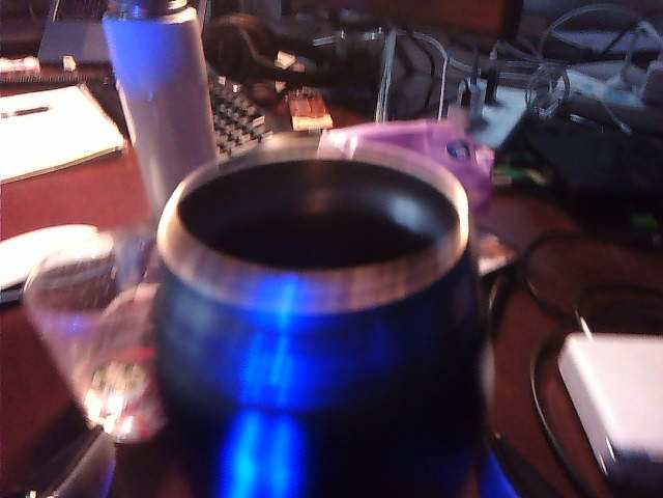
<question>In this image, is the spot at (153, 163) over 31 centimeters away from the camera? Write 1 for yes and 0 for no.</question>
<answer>1</answer>
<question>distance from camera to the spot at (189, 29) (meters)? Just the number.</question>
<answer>0.352</answer>
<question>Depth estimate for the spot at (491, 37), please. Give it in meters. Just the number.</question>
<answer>0.486</answer>
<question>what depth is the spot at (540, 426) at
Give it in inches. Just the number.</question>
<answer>10.5</answer>
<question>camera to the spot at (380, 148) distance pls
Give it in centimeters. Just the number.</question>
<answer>38.9</answer>
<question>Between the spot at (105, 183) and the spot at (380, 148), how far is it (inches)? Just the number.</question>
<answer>13.0</answer>
